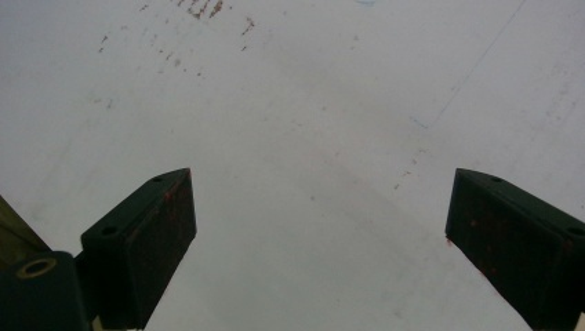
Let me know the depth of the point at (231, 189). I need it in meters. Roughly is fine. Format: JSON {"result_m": 0.23}
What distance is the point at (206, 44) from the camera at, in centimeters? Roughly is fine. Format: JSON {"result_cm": 25}
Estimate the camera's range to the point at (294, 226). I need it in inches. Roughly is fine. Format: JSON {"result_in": 9}
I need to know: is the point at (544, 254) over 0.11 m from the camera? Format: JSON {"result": false}
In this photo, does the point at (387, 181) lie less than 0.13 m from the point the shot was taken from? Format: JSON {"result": false}
